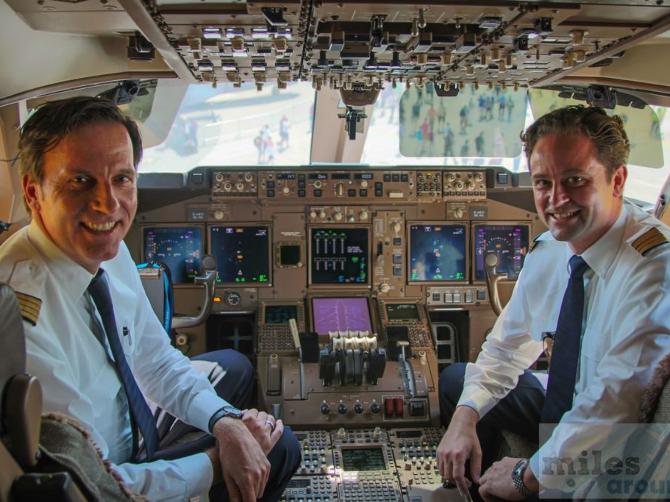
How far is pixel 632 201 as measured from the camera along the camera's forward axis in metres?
3.92

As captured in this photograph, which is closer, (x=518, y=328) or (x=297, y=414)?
(x=518, y=328)

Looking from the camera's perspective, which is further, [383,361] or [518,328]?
[383,361]

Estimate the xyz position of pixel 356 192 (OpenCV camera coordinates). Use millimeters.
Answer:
(130, -356, 3561)

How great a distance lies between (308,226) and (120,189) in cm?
202

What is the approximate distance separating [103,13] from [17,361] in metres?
1.30

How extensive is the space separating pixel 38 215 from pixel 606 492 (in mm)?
1646

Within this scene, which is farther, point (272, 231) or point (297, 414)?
point (272, 231)

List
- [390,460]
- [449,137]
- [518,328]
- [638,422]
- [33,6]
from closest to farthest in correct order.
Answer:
[638,422] < [33,6] < [518,328] < [390,460] < [449,137]

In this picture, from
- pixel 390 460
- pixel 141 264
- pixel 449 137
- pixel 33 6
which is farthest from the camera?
pixel 449 137

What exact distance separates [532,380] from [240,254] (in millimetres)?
1947

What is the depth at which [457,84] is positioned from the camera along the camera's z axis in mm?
2740

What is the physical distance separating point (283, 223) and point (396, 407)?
1.32 meters

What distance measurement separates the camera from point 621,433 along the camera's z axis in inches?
60.8

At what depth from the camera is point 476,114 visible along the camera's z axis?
414 cm

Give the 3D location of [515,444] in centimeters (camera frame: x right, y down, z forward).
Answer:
(65, 70, 211)

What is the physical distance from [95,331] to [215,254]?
194 cm

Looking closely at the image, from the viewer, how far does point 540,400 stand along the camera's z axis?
2.17 meters

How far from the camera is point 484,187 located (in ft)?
11.9

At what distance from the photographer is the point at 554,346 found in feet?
6.40

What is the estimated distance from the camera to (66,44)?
2.63 meters

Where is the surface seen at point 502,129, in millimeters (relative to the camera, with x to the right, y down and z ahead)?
(1196, -866, 4160)

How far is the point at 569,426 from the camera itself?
1.63 m
